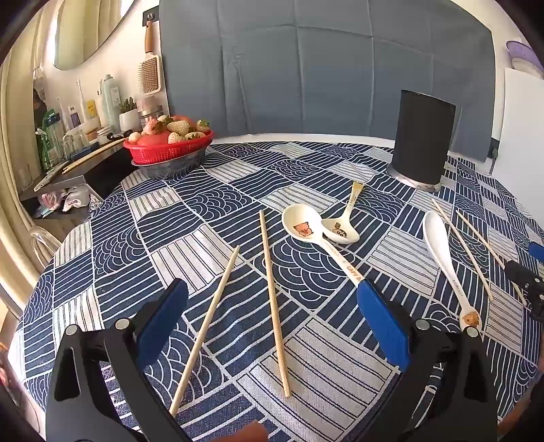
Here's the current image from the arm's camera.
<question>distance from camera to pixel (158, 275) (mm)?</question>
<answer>170</answer>
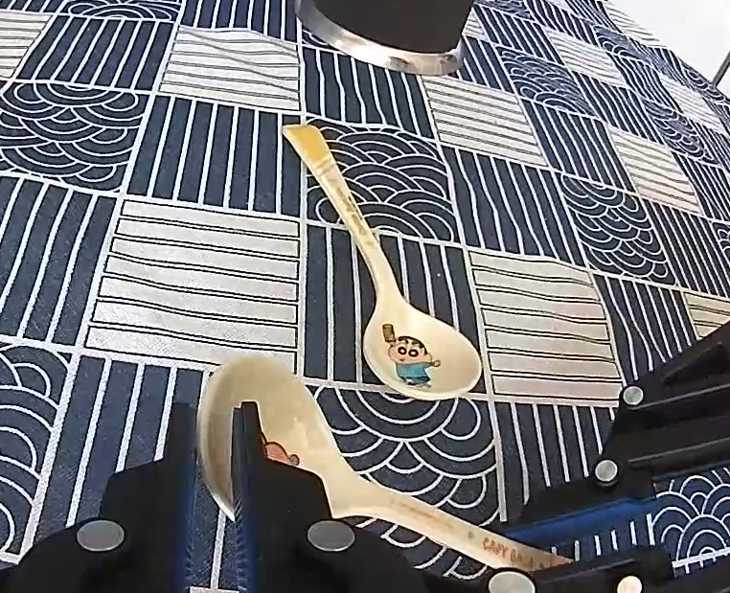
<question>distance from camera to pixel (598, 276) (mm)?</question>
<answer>289</answer>
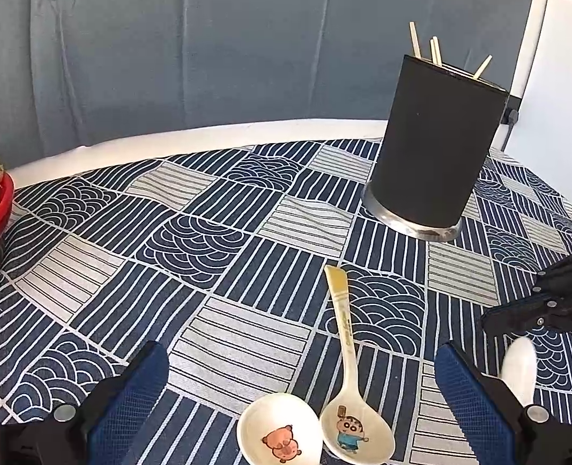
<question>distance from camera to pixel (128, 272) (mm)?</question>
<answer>227</answer>
